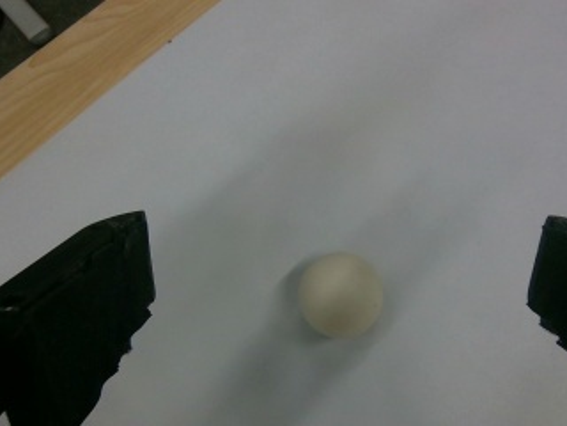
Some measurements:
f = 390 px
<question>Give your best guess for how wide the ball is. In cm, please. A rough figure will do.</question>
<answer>4</answer>
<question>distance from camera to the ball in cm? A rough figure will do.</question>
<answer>17</answer>
